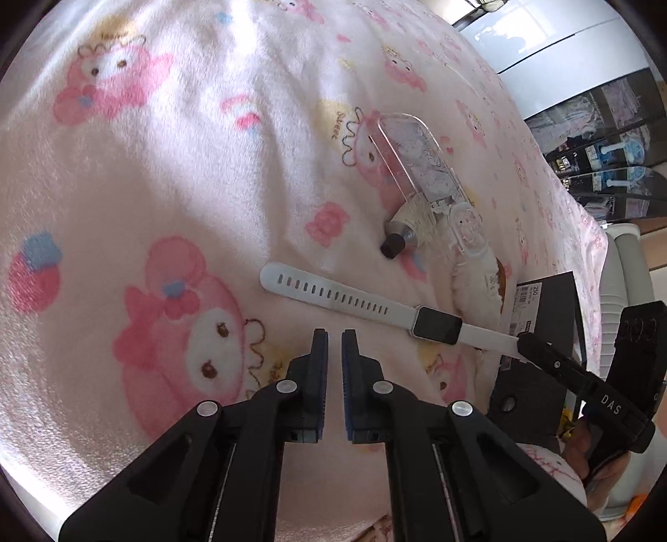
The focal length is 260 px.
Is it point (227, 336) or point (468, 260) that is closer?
point (227, 336)

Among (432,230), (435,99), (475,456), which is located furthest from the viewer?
(435,99)

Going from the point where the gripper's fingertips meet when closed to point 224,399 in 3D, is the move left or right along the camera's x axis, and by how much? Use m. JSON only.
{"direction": "left", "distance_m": 0.045}

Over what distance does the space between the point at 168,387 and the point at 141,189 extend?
0.08 metres

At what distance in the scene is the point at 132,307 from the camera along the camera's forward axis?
3.04 inches

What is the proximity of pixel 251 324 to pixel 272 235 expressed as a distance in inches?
1.68

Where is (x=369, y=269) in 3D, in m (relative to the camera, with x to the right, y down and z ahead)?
(0.022, -0.002, 0.151)

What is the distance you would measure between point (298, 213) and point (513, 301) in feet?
1.00

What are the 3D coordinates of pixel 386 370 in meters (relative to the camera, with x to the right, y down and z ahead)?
(0.033, 0.059, 0.145)

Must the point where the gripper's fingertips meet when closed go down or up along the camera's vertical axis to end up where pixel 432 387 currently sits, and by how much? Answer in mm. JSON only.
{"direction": "down", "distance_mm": 52}

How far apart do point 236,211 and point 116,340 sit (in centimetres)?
7.6

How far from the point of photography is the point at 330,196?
0.463 ft

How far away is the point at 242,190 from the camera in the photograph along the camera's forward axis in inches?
4.33

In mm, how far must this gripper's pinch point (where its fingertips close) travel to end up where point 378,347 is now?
33

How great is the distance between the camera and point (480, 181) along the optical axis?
0.26 metres

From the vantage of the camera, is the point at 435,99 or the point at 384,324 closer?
the point at 384,324

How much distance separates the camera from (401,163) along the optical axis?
0.583ft

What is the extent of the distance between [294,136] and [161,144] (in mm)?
73

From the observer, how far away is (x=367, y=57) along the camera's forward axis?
0.597ft

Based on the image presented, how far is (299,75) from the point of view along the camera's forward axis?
0.442 feet

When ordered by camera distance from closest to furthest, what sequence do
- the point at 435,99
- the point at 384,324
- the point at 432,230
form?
the point at 384,324
the point at 432,230
the point at 435,99

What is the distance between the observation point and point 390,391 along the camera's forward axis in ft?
0.24

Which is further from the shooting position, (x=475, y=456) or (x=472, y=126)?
(x=472, y=126)

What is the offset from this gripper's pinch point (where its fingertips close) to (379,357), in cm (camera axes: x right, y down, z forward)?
(2.9, 1.5, 1.4)

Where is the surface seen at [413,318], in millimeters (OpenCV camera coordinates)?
(55, 30, 163)

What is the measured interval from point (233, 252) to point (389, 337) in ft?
0.34

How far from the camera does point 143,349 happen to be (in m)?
0.08
